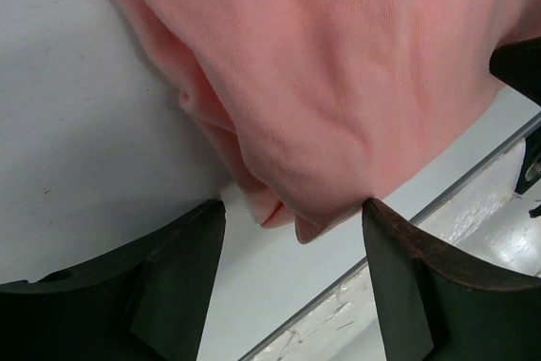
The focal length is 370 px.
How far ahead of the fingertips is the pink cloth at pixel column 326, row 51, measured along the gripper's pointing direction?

~1.5 cm.

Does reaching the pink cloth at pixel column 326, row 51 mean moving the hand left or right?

Right.

